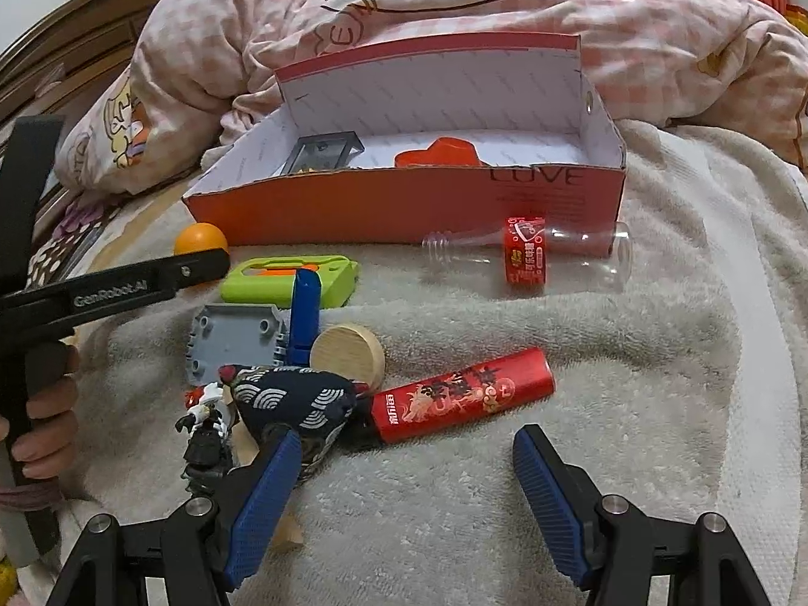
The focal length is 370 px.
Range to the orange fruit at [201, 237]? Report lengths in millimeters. Roughly 207 mm
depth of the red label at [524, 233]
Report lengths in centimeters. Roughly 15.2 cm
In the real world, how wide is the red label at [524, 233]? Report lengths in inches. Roughly 0.7 in
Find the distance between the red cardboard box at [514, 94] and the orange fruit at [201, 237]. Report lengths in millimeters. Roughly 261 mm
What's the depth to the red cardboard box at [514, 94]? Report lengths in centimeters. Roughly 25.2 cm
